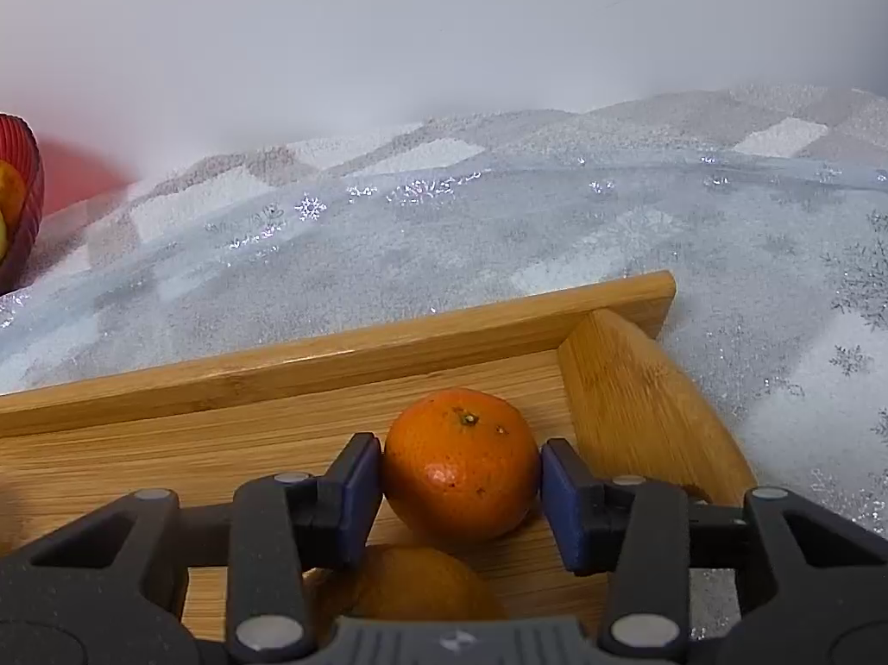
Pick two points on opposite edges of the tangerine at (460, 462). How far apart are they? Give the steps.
Real size ≈ 3.6 cm
Edge pixels: (460, 388), (460, 542)
Size in the image = 542 − 388 = 154 px
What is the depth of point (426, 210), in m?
0.334
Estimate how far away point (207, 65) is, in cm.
46.2
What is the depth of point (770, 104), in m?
0.404
